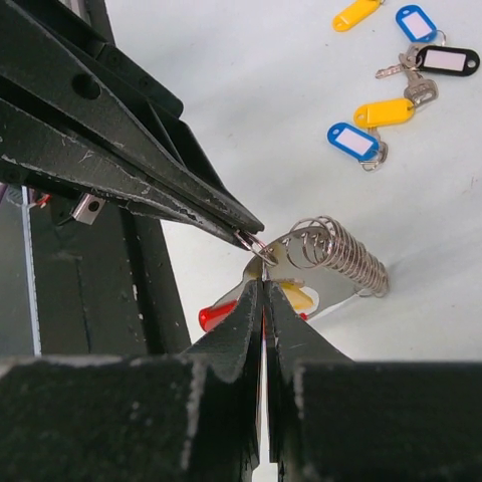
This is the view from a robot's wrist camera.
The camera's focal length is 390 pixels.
Grasp planning: width of the blue-tagged key @ column 353, row 141? No need to be exact.
Answer: Approximately 22 millimeters
How far into the scene is the yellow tag @ column 396, row 110, counting from the camera? No need to be exact.
Answer: Approximately 318 millimeters
The blue-tagged key @ column 353, row 141 — depth? No need to be exact.
Answer: Approximately 326 millimeters
